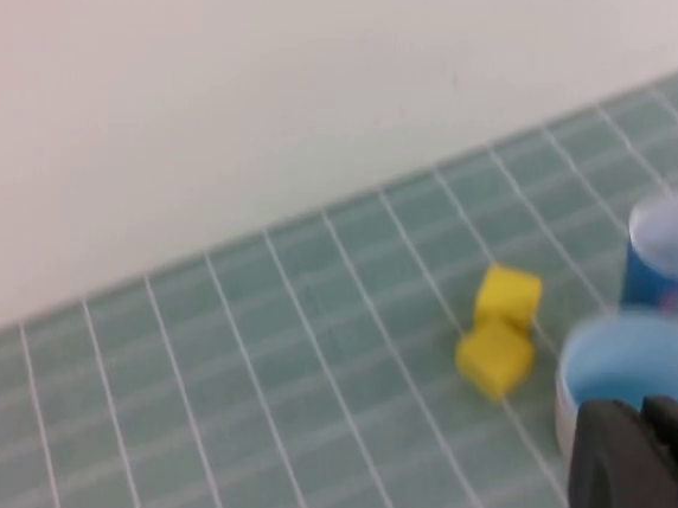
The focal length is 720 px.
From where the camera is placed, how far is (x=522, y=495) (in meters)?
0.431

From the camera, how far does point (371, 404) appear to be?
47.8 centimetres

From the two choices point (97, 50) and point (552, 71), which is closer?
point (97, 50)

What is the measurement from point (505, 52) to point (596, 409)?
0.463m

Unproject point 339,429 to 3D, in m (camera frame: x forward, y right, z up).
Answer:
(0.471, 0.000, -0.115)

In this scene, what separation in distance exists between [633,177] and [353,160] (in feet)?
0.718

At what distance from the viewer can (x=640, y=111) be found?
60.2cm

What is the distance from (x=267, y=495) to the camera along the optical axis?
452 millimetres

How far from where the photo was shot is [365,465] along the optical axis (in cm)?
45.4

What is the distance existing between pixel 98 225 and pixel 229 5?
0.188 metres

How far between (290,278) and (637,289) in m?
0.250

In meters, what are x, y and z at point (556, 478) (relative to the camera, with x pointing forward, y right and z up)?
(0.434, 0.132, -0.137)

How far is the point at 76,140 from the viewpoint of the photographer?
0.450 meters

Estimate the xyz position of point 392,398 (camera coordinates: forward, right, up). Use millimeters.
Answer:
(479, 36, -97)

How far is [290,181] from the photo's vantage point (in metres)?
0.550

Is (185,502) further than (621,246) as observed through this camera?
No

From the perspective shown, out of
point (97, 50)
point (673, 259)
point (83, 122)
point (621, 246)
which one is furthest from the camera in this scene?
point (621, 246)

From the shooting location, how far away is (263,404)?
0.489m

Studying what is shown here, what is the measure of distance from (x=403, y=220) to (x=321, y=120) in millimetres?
107

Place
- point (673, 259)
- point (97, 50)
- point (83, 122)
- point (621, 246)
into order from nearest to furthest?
point (673, 259) < point (97, 50) < point (83, 122) < point (621, 246)

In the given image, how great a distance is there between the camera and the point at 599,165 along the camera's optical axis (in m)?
0.574

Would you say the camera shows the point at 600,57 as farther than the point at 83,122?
Yes

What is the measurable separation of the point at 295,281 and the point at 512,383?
0.586 feet
